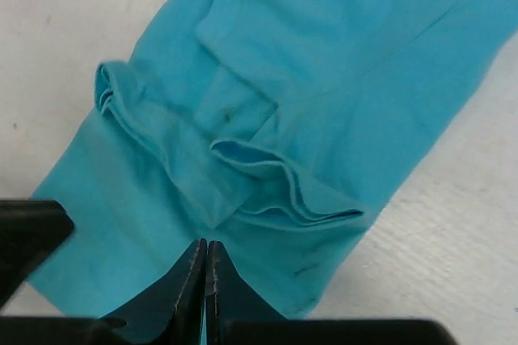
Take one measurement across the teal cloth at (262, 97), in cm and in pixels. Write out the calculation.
True size ≈ 18.6 cm
Edges: (156, 16), (390, 196)
Apparent size = √((390 − 156)² + (196 − 16)²) = 295 px
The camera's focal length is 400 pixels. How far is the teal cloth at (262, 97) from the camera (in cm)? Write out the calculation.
Depth = focal length × true size ÷ apparent size = 400 × 18.6 ÷ 295 = 25.2 cm
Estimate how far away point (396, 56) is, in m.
0.227
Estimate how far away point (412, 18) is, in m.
0.226
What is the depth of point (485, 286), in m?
0.229
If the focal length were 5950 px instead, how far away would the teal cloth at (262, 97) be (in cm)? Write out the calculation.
Depth = focal length × true size ÷ apparent size = 5950 × 18.6 ÷ 295 = 375.2 cm
